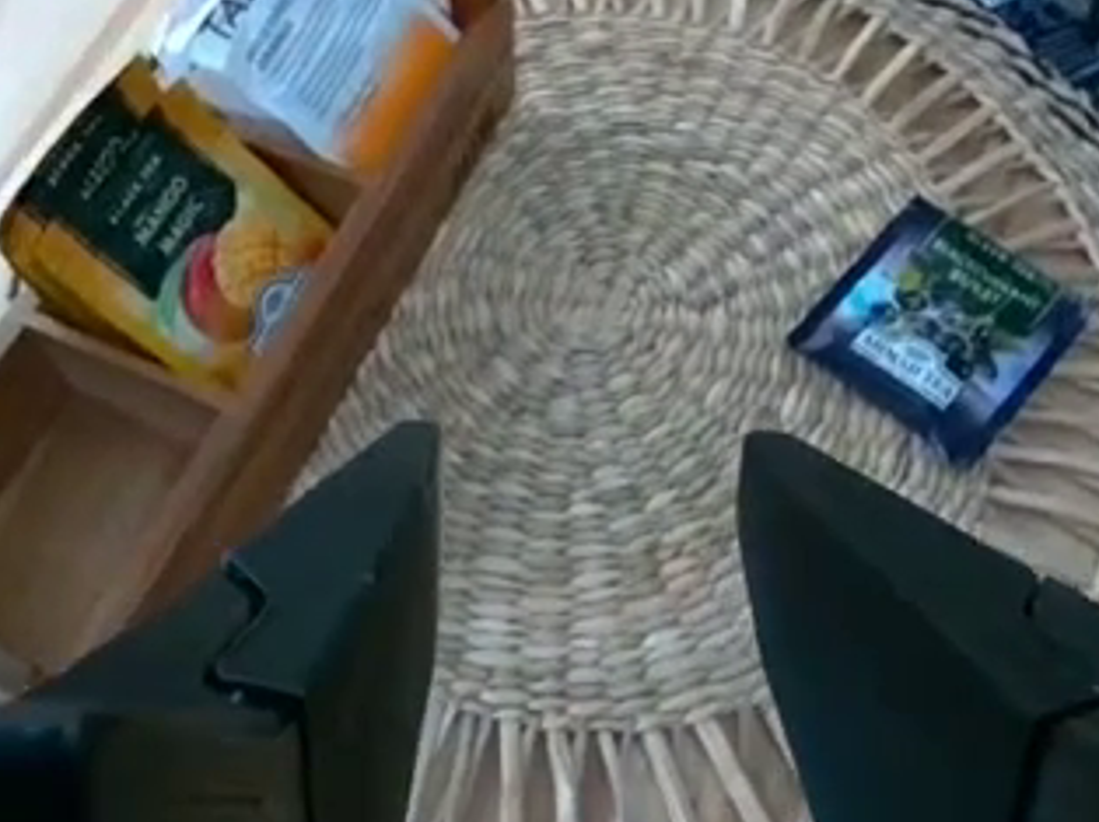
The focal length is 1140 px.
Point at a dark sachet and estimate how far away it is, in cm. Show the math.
Position in the image: (946, 320)
Endpoints: (857, 263), (1031, 393)
Size in the image = sqrt((1031 - 857)^2 + (393 - 263)^2) = 217 px
True size ≈ 6.2 cm
Distance = focal length * true size / size in the image = 1140 * 6.2 / 217 = 32.6 cm
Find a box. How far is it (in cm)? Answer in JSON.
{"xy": [173, 386], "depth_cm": 29.2}
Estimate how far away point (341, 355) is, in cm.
31.9
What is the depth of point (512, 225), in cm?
36.5
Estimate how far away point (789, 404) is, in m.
0.330
